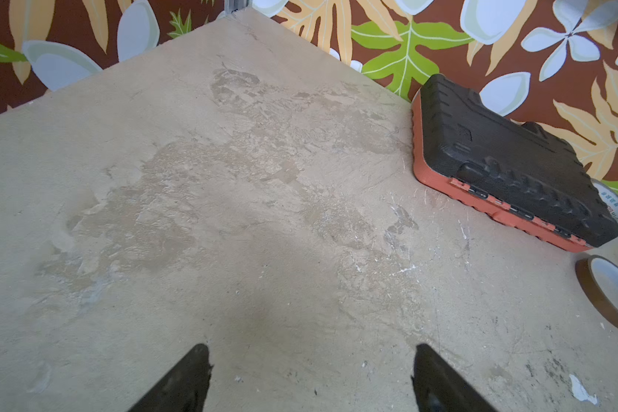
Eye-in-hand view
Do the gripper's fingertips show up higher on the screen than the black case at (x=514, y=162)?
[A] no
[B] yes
A
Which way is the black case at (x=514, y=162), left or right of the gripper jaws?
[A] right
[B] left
A
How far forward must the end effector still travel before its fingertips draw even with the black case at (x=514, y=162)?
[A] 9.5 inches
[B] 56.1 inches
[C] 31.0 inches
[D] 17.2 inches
A
